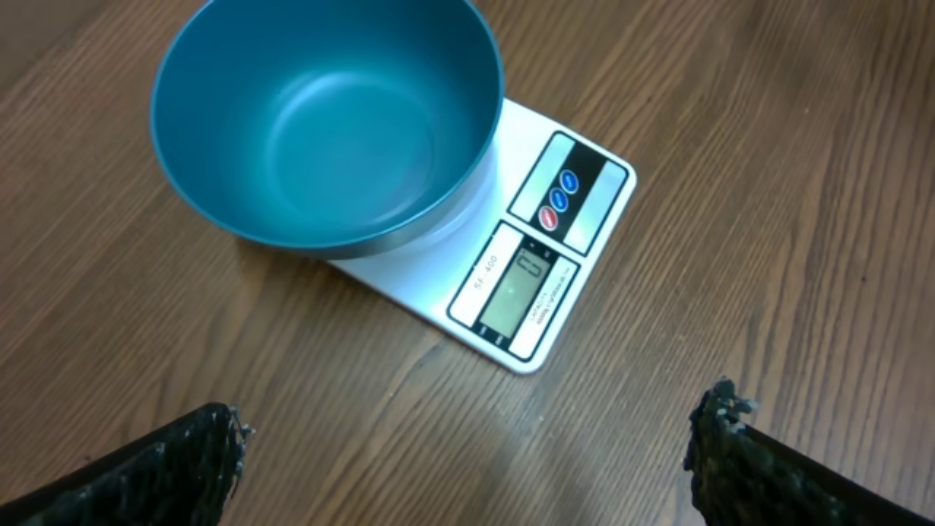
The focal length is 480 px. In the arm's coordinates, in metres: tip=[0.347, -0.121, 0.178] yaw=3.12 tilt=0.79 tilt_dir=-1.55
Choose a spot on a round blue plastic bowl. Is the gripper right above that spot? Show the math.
Round blue plastic bowl: at (329, 100)
Spot straight below the gripper: (478, 431)
Offset right in the picture ≈ -0.092 m
Offset up in the picture ≈ 0.191 m
Picture right, in the arm's axes = (cos(yaw), sin(yaw)) = (cos(3.12), sin(3.12)) = (-1.000, 0.022)
Picture up, in the arm's axes = (-sin(yaw), cos(yaw)) = (-0.022, -1.000)
Move = offset right × picture right + offset up × picture up = -0.092 × (-1.000, 0.022) + 0.191 × (-0.022, -1.000) = (0.088, -0.193) m
Target = tip + move = (0.347, -0.121) + (0.088, -0.193) = (0.435, -0.314) m
Length of the move = √(0.088² + (-0.193)²) = 0.212 m
Lined up (within 0.02 m)? 0.212 ≥ 0.02, so no
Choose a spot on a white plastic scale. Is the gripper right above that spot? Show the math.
White plastic scale: at (488, 276)
Spot straight below the gripper: (478, 431)
Offset right in the picture ≈ 0.005 m
Offset up in the picture ≈ 0.085 m
Picture right, in the arm's axes = (cos(yaw), sin(yaw)) = (cos(3.12), sin(3.12)) = (-1.000, 0.022)
Picture up, in the arm's axes = (-sin(yaw), cos(yaw)) = (-0.022, -1.000)
Move = offset right × picture right + offset up × picture up = 0.005 × (-1.000, 0.022) + 0.085 × (-0.022, -1.000) = (-0.007, -0.085) m
Target = tip + move = (0.347, -0.121) + (-0.007, -0.085) = (0.340, -0.206) m
Length of the move = √((-0.007)² + (-0.085)²) = 0.085 m
Lined up (within 0.02 m)? 0.085 ≥ 0.02, so no
